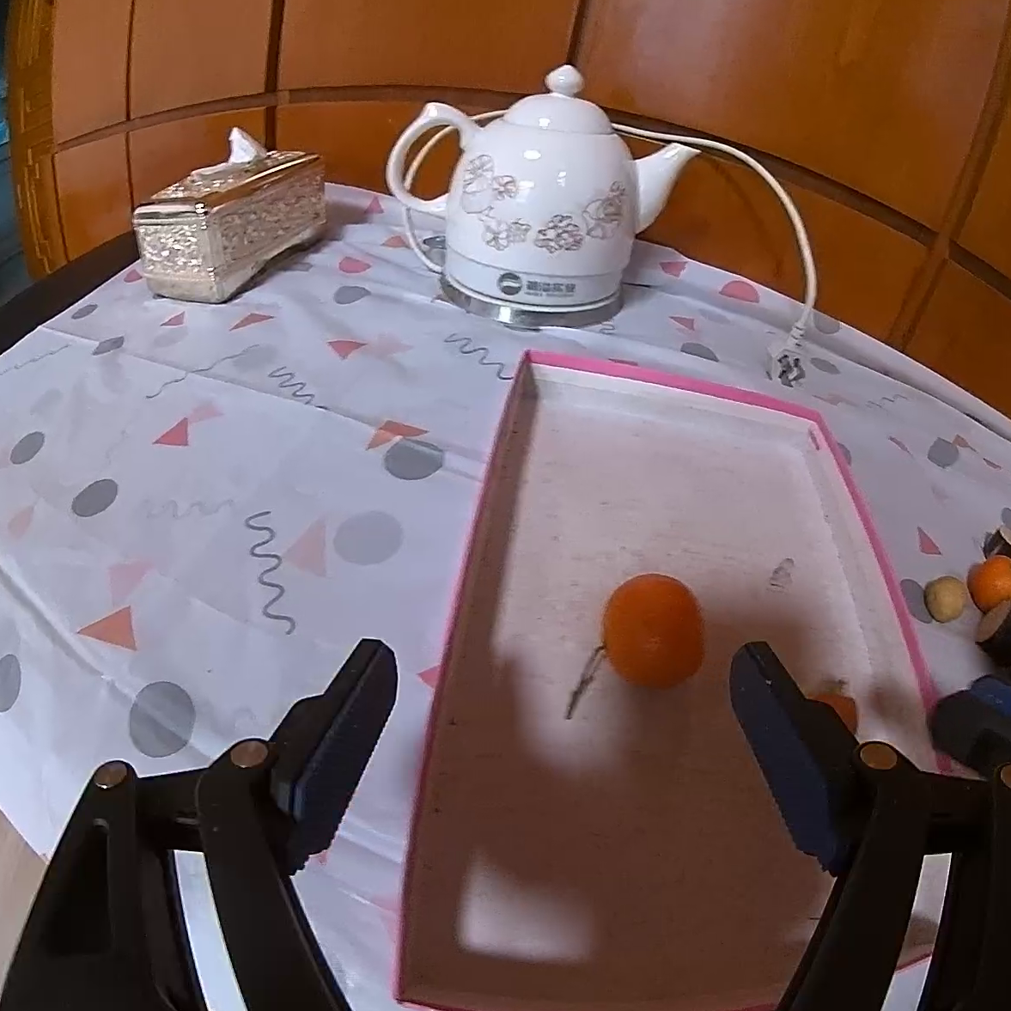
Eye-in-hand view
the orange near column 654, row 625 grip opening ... 1.3 in
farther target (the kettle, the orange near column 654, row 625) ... the kettle
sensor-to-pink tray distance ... 5.5 in
